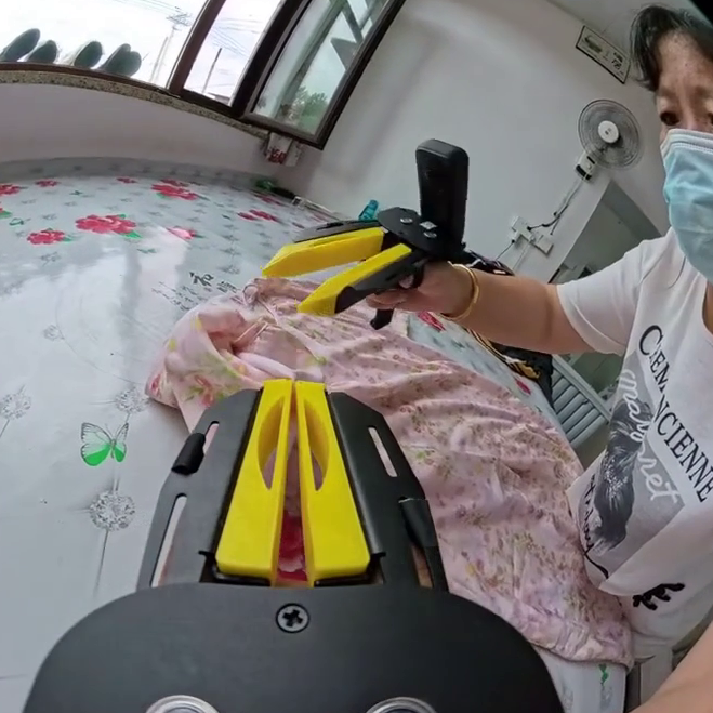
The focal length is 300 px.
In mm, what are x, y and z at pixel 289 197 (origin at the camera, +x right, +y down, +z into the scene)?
(-408, -1064, 1843)

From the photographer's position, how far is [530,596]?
25.7 centimetres

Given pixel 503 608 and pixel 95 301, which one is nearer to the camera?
pixel 503 608

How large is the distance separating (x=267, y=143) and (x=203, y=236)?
1.41 meters

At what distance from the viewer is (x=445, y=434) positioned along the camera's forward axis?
1.344 feet

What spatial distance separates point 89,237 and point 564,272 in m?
2.35

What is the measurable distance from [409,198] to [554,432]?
5.464ft

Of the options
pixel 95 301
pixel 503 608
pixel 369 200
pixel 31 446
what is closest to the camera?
pixel 31 446

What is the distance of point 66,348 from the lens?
210mm

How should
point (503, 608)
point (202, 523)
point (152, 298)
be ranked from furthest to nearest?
1. point (152, 298)
2. point (503, 608)
3. point (202, 523)

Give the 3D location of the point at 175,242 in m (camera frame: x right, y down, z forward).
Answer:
(-0.352, -0.238, 0.518)

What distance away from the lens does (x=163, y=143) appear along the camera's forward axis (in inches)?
36.86

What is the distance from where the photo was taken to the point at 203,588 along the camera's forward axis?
0.04 metres

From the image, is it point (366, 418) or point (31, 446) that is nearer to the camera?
point (366, 418)

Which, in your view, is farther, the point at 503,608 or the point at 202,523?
the point at 503,608

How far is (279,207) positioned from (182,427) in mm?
1426

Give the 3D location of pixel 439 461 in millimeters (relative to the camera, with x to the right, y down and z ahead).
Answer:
(97, 116, 328)

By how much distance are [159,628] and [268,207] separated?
1452 mm

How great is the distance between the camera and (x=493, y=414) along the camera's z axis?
570 millimetres

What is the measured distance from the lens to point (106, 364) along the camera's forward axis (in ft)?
0.75

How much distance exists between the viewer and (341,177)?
73.97 inches

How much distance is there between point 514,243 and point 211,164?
1.85 meters

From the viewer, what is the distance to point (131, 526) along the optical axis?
0.461 feet
